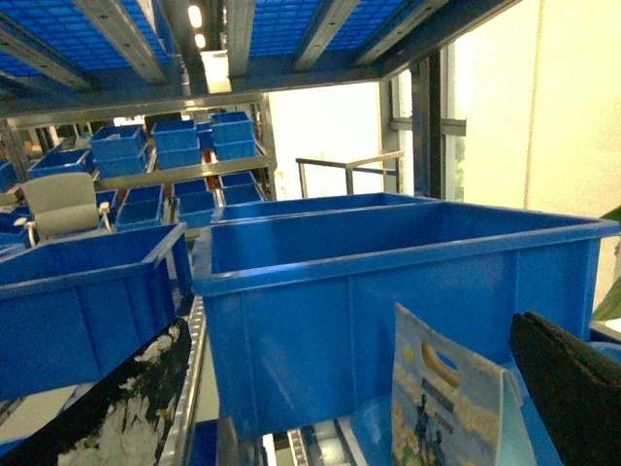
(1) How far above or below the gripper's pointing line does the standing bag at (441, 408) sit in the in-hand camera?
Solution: Down: 16.3 centimeters.
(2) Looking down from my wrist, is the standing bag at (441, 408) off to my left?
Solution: No.
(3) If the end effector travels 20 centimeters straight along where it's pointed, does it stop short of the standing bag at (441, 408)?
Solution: No.
